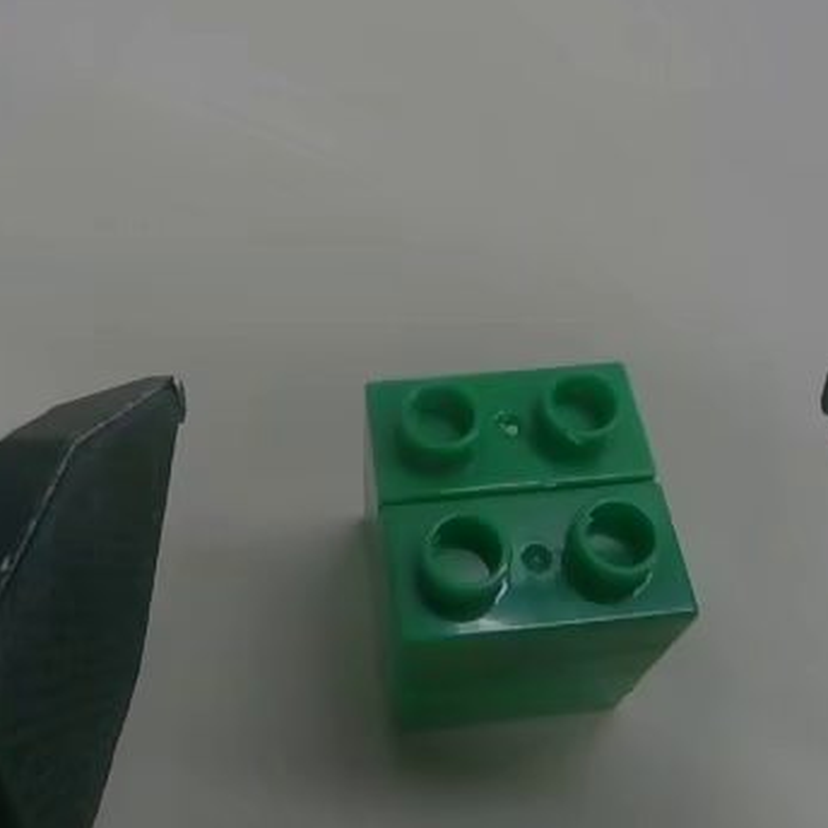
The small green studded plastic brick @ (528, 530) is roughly 3.1 cm across.
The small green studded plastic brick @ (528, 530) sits 10.0 cm from the camera.
